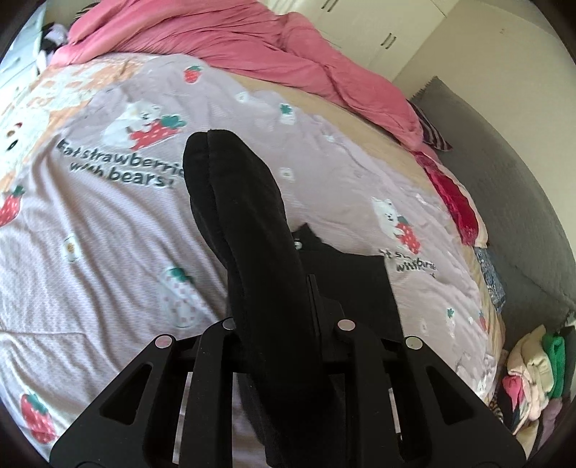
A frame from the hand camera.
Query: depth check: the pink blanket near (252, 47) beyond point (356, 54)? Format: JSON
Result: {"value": false}
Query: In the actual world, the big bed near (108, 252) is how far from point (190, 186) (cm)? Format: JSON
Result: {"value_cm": 18.2}
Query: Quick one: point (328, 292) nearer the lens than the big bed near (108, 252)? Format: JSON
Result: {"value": false}
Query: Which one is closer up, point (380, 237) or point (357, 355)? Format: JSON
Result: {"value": "point (357, 355)"}
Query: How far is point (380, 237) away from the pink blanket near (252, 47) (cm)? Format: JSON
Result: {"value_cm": 78.4}
